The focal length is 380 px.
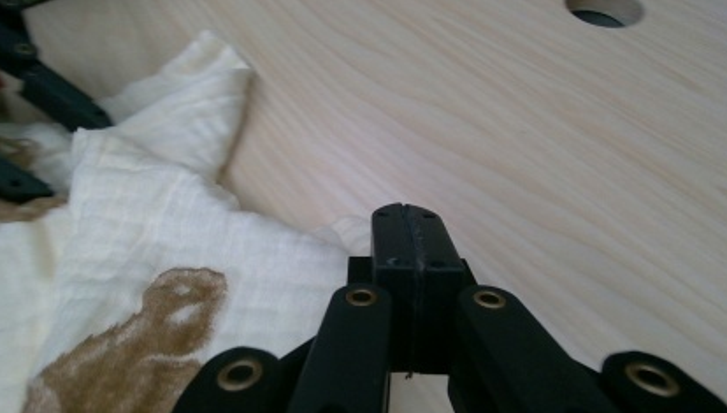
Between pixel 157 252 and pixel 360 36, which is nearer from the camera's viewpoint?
pixel 157 252

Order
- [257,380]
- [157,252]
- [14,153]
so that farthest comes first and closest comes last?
[14,153] > [157,252] > [257,380]

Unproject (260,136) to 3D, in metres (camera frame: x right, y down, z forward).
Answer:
(-0.053, -0.036, 0.198)

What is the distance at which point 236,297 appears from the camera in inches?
4.41

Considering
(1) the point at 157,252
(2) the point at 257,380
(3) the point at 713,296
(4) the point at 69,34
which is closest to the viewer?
(2) the point at 257,380

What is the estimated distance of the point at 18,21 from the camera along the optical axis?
0.173 m

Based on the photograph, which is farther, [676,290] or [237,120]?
[237,120]

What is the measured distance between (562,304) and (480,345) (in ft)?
0.344

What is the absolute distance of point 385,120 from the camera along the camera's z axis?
0.199 metres

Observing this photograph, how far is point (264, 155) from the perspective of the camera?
0.191 m

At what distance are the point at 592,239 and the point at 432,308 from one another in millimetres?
117

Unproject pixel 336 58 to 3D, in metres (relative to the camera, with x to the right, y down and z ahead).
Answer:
(-0.016, -0.087, 0.226)

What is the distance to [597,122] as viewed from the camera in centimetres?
19.2

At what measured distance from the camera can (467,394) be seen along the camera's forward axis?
6.8 centimetres

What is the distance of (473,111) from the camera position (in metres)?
0.200

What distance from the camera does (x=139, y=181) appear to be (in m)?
0.147

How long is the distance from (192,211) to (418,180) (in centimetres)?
9.9

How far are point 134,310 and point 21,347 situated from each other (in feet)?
0.147

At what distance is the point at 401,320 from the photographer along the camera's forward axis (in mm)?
77

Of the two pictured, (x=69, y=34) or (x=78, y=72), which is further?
(x=69, y=34)

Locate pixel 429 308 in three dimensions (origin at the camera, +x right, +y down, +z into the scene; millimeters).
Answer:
(13, 20, 76)

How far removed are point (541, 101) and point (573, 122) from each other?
2.0 cm

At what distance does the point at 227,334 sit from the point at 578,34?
249 millimetres
